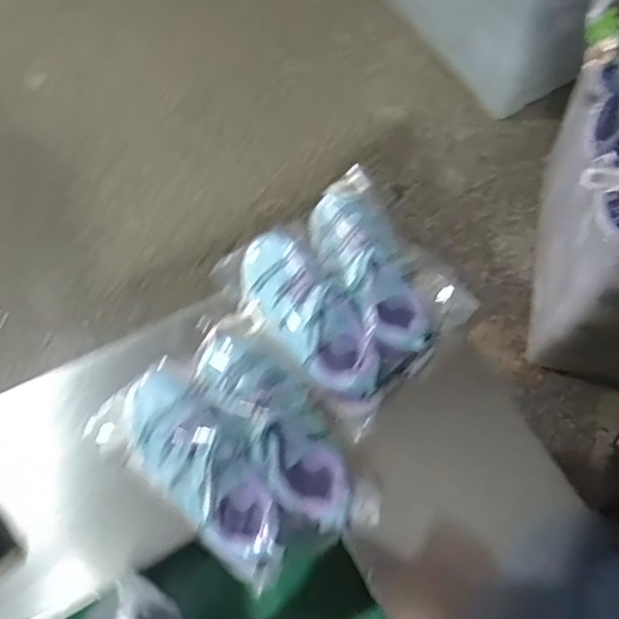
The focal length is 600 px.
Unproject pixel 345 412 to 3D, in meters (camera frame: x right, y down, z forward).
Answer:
(0.042, 0.113, 0.667)

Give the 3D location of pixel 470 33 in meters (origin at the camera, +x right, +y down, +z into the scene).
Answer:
(0.435, -0.742, 1.566)

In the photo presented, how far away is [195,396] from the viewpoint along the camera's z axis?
2.123 feet

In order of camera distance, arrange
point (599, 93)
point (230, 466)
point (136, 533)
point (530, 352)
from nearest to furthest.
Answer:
point (230, 466), point (136, 533), point (599, 93), point (530, 352)

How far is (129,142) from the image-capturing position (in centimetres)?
156.8

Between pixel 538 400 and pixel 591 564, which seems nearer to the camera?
pixel 591 564

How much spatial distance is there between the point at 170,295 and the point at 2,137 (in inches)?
26.27

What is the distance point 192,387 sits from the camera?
0.65 metres

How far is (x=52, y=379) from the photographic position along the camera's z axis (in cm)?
74.3

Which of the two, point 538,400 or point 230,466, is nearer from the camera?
point 230,466

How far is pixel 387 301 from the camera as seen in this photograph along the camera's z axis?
26.62 inches

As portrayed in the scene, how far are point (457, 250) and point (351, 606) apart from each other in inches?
40.99

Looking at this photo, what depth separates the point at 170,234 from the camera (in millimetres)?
1603

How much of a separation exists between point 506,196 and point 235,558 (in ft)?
4.72

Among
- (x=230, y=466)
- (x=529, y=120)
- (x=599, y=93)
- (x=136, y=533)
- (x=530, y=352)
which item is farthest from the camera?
(x=529, y=120)

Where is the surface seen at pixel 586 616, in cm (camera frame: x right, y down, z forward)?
(32.5, 35.7, 68.7)

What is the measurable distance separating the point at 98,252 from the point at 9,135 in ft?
1.49

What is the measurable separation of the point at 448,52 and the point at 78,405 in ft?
4.70

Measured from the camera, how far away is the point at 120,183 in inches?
61.95

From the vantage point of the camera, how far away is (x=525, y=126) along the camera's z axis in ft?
5.75

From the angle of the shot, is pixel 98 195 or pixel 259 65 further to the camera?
pixel 259 65

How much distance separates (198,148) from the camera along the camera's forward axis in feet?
5.14

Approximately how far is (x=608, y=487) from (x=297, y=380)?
0.95 meters
